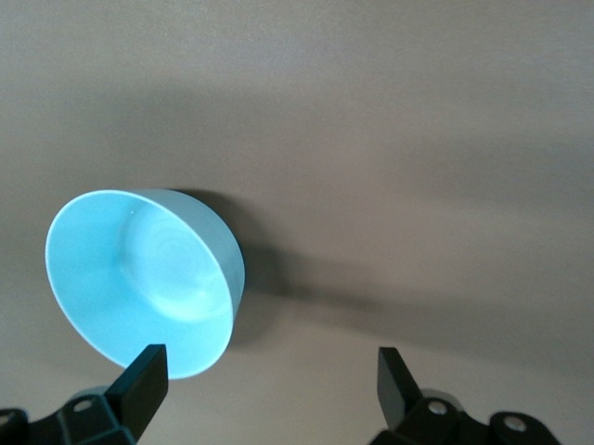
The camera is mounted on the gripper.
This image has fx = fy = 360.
Question: Report the depth value at the blue bowl seen at <139, 278>.
Answer: That's 25.0 cm.

Question: What distance separates the spot at <133, 410> from the camera?
Answer: 11.9 cm from the camera.

Question: Any idea how far the blue bowl seen at <139, 278> is from the spot at <524, 84>?
Answer: It comes to 25.2 cm.

Question: Which object has the greater depth, the spot at <332, 360> or the spot at <524, 84>?
Answer: The spot at <332, 360> sits farther back.

Question: Camera distance of the spot at <519, 321>?
Answer: Its depth is about 19.7 cm.

Question: Any idea how far the spot at <254, 117> is from the spot at <133, 410>?
Answer: Looks like 14.6 cm.

Question: Could you estimate how far the spot at <101, 99> is from the camera?
Answer: I'd say 21.4 cm.

Question: Depth to the spot at <254, 117>, please.
Answer: Roughly 19.5 cm from the viewpoint.

